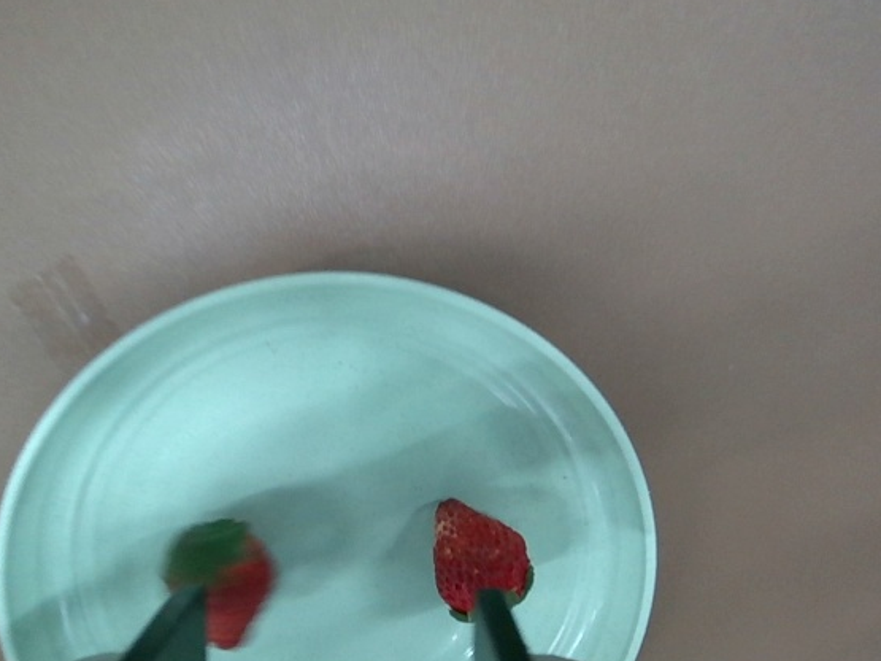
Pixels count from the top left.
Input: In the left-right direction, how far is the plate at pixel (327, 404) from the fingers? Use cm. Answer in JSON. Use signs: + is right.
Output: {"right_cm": -0.5}
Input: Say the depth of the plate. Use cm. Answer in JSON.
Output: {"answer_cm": 19.2}
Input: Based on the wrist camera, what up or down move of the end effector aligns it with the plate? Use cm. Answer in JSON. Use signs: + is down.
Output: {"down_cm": -5.2}
